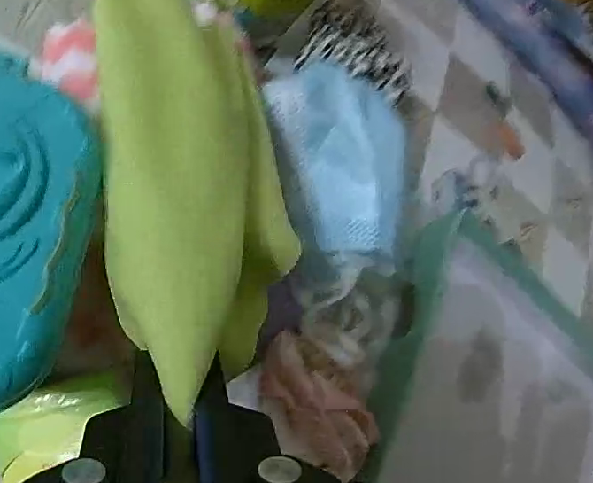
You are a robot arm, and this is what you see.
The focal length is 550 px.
the point at (x=476, y=116) depth (from camera): 357mm
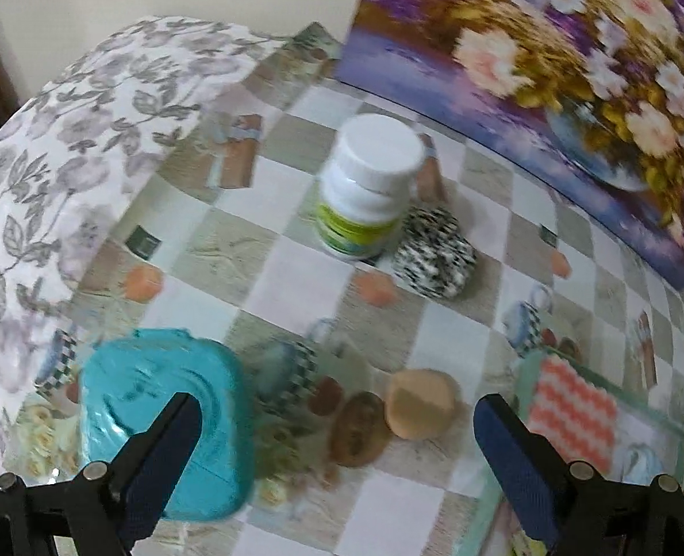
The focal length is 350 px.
the point at (x=47, y=345) depth (from camera): 195mm
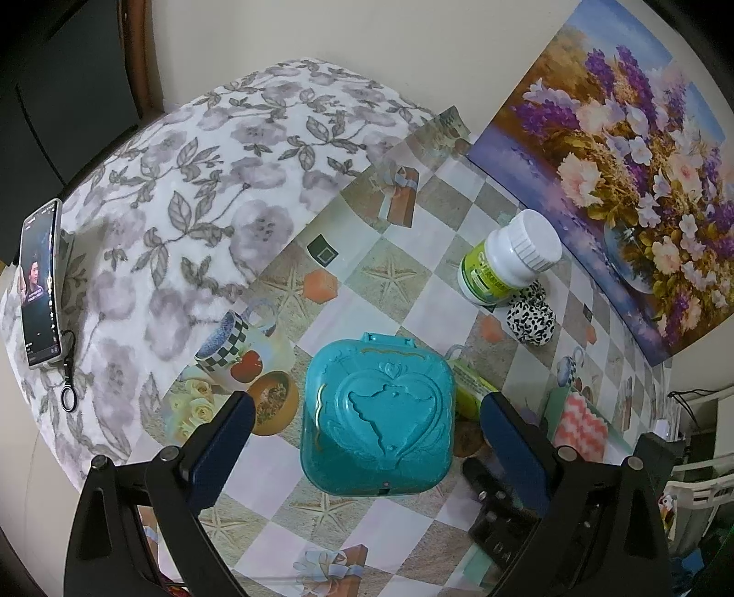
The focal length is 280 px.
the point at (x=282, y=450) depth (from camera): 189mm
